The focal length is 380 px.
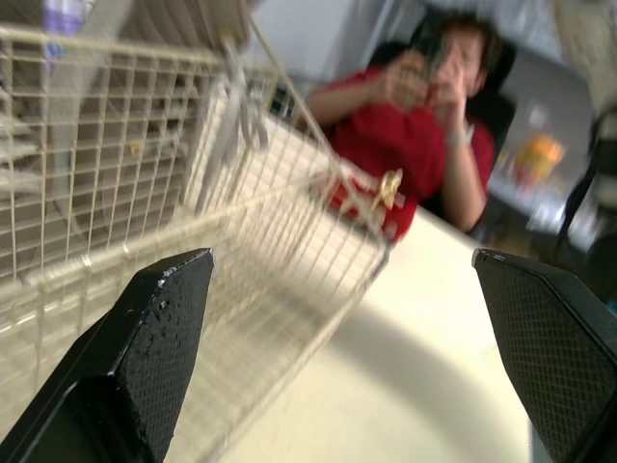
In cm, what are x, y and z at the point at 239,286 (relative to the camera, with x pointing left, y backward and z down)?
(6.3, -33.5, 5.0)

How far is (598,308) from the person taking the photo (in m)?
0.07

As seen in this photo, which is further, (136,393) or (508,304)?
(508,304)

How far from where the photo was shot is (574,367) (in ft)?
0.21

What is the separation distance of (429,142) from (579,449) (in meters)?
0.88

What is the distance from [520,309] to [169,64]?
0.671ft

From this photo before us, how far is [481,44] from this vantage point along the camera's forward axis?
91.1 centimetres

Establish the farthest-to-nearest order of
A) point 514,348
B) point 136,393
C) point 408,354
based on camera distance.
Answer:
1. point 408,354
2. point 514,348
3. point 136,393

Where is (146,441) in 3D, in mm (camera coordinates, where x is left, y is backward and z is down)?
(28, -62, 35)

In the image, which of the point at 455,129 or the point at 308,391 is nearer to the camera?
the point at 308,391

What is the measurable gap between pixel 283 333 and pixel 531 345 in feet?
0.86

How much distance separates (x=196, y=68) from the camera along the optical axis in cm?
20.9

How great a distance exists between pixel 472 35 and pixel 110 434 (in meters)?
1.07

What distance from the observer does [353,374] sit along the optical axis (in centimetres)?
31.6

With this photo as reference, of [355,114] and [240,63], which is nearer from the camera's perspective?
[240,63]

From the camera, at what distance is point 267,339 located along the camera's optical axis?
30.8 centimetres

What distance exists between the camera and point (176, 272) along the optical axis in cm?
7.6

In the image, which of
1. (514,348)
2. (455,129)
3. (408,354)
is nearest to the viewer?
(514,348)

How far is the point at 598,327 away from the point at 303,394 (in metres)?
0.25

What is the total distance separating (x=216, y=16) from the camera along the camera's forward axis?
195 mm

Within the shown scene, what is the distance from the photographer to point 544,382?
0.235 ft

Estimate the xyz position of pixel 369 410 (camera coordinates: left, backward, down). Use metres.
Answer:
(-0.046, -0.294, 0.141)

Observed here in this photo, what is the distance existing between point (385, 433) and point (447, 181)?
0.67m
